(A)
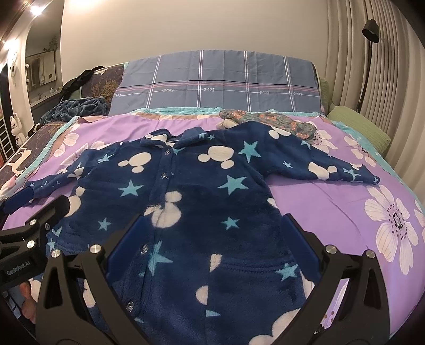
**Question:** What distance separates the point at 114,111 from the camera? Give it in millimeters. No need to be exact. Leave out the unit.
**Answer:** 831

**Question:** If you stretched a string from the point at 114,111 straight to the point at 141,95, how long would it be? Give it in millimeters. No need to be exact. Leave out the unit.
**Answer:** 195

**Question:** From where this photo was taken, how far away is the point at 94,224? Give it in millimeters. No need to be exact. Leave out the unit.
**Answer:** 212

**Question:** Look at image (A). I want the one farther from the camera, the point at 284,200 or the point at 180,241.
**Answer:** point at 284,200

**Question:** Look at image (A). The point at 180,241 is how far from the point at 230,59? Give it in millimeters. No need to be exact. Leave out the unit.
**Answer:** 1115

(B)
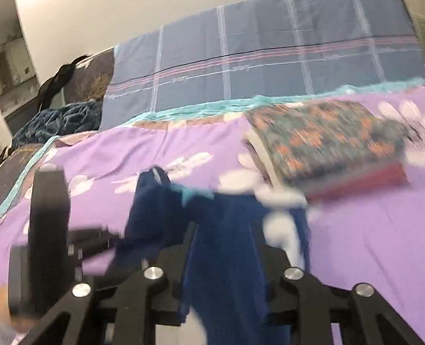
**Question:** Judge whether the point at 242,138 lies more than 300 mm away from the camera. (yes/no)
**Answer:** Yes.

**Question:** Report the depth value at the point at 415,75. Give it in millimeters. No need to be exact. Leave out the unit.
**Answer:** 619

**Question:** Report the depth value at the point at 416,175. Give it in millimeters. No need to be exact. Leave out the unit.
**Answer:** 288

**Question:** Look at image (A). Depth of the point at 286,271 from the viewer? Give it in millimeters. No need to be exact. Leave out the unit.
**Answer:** 159

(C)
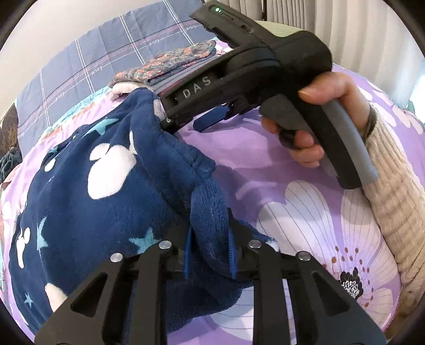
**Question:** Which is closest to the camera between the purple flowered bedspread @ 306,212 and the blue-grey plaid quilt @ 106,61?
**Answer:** purple flowered bedspread

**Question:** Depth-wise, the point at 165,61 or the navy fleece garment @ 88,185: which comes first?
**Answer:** navy fleece garment @ 88,185

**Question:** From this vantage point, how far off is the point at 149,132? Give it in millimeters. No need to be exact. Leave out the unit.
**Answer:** 124

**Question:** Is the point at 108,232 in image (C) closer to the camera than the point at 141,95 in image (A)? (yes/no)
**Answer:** Yes.

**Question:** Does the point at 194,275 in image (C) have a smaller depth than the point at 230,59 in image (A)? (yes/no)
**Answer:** Yes.

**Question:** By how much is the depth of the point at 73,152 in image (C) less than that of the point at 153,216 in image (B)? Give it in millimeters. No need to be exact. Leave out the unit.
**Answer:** 118

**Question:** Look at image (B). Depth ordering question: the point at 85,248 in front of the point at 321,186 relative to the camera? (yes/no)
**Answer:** Yes.

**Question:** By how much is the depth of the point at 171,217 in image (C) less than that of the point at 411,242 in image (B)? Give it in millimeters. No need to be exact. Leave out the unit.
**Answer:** 81

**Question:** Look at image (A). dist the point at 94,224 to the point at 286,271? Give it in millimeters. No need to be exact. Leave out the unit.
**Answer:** 297

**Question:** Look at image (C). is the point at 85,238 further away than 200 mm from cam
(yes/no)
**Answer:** No.

